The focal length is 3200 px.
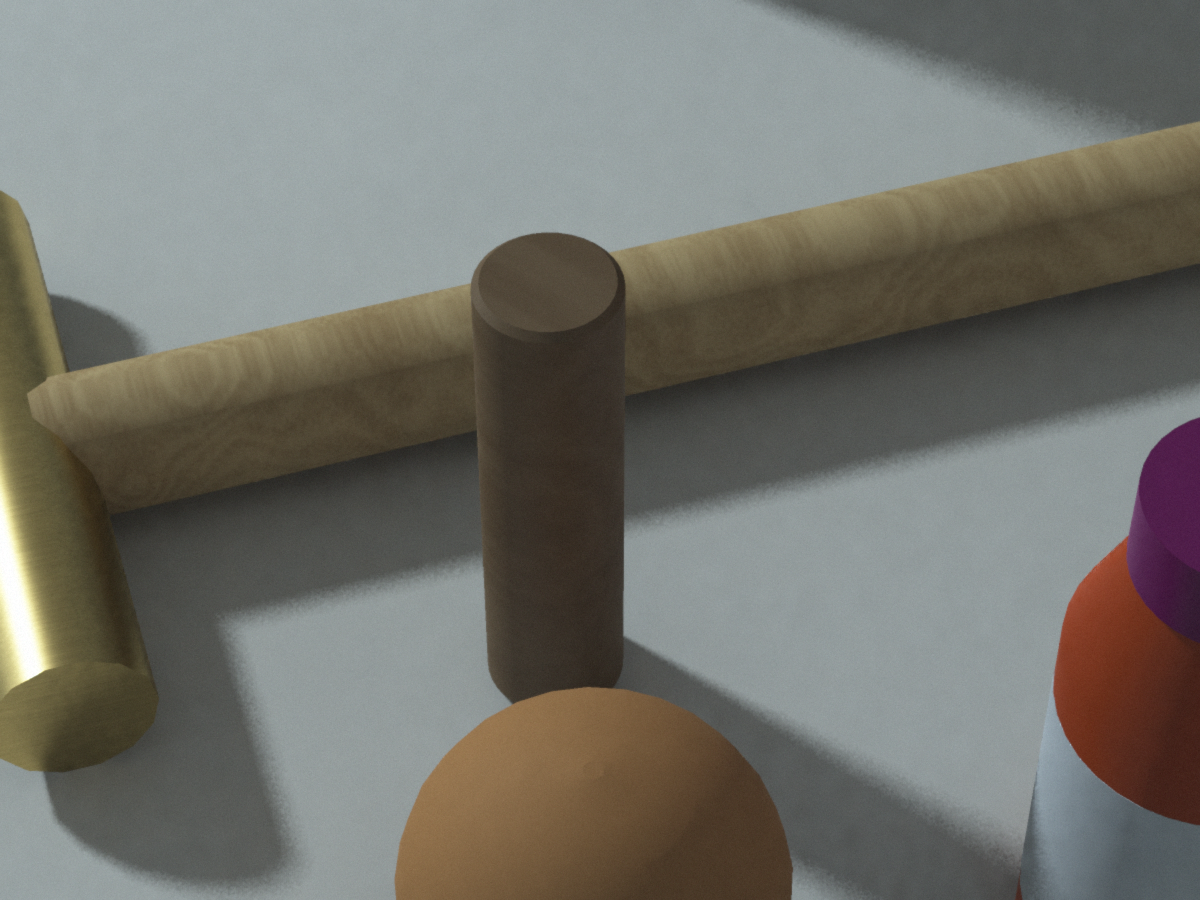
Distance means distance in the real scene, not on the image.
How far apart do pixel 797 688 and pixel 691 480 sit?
0.05 m

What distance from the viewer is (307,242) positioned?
22.96 inches

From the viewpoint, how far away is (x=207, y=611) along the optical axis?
0.53 metres

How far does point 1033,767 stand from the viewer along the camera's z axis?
506 millimetres

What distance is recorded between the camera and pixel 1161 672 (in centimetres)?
41.3

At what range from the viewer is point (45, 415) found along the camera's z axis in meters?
0.52

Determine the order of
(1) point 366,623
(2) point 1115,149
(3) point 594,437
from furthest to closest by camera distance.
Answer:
(2) point 1115,149 > (1) point 366,623 > (3) point 594,437

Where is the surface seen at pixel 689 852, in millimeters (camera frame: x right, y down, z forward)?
(12, 54, 433)

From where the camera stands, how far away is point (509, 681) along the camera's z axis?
509 mm

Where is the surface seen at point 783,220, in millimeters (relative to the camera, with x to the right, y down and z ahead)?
(32, -40, 552)

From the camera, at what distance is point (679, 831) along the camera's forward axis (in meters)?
0.43

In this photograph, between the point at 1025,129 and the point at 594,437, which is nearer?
the point at 594,437

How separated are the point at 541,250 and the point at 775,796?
0.10m

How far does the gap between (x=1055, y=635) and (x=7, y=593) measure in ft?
0.55

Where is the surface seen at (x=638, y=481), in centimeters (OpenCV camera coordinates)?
(0.7, 0.5, 54.5)

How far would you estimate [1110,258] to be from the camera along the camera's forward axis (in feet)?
1.83

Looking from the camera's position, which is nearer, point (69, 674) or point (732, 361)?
point (69, 674)

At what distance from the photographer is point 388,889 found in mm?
491

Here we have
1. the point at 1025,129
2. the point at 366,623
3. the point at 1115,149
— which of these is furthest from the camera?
the point at 1025,129

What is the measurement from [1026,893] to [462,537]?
121mm

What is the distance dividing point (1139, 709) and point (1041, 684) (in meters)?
0.10

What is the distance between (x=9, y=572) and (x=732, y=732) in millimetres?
117
